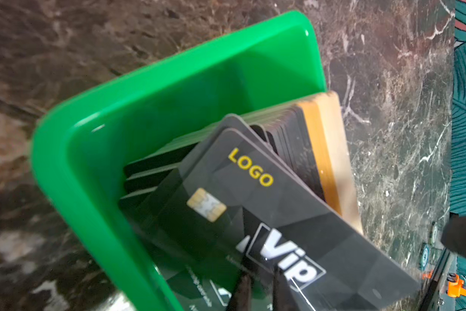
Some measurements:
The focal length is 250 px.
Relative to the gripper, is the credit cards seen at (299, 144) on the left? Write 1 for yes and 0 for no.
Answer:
0
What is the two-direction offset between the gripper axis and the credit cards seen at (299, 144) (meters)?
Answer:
right: 0.016 meters; up: 0.046 meters
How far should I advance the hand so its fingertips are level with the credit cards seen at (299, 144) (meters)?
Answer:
0.020 meters
